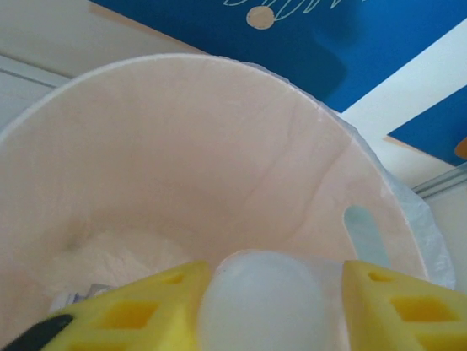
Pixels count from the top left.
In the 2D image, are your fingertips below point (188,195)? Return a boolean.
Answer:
true
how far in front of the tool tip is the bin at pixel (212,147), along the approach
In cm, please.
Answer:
approx. 19.1 centimetres
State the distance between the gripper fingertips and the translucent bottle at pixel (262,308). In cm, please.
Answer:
approx. 1.9 centimetres
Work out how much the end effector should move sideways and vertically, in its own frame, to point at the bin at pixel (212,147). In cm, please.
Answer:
5.3 centimetres left, 4.6 centimetres down
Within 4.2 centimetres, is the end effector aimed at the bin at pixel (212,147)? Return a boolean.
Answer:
false
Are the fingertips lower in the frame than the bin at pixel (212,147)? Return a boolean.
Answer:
true
